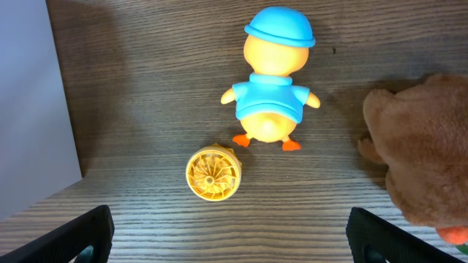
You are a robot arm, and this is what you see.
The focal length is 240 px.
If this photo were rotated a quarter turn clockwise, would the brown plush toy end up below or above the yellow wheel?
Below
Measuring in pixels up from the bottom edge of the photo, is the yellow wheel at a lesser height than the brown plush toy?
Yes
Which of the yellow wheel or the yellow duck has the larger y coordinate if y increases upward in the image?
The yellow duck
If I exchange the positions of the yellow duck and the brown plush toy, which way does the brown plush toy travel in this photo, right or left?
Left
